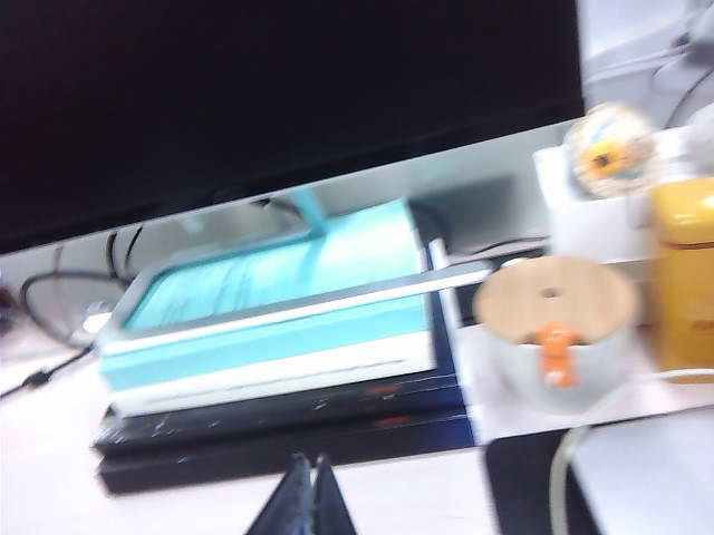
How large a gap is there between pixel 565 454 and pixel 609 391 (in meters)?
0.068

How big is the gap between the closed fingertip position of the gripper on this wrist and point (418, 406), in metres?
0.275

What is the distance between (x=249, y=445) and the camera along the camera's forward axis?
0.378m

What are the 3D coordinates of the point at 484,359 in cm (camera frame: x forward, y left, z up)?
(43.8, -10.5, -8.1)

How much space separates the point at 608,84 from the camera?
524 mm

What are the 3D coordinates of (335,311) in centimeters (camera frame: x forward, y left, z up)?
(37.9, 2.1, -3.4)

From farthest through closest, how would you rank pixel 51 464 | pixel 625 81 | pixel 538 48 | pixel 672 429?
pixel 625 81
pixel 51 464
pixel 538 48
pixel 672 429

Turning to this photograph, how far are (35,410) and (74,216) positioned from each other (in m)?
0.252

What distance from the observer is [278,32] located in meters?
0.336

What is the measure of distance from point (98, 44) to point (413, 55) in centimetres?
21.0

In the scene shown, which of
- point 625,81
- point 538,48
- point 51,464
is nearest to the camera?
point 538,48

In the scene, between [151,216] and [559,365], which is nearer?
[559,365]

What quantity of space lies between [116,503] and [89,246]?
0.994ft

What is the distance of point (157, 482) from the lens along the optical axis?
39.1cm

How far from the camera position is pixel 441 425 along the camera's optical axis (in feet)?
1.155

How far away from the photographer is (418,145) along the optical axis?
0.375 m

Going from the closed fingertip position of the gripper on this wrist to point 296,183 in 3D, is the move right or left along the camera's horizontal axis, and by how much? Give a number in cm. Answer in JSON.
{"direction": "left", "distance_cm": 4.2}

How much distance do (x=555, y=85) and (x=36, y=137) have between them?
0.372m

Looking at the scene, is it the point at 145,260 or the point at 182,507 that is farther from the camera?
the point at 145,260

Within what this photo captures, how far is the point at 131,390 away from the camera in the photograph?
0.398m

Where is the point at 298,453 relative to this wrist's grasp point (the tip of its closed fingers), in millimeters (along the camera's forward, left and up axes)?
(276, 39, -100)

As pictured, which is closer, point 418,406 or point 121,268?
point 418,406

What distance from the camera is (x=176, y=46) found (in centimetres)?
34.0

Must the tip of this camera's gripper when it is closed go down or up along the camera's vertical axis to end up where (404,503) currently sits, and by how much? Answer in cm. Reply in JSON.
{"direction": "down", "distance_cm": 12.1}

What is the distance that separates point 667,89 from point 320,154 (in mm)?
382

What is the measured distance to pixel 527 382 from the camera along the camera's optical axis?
360 mm

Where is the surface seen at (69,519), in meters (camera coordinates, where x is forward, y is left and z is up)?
(0.390, 0.226, -0.196)
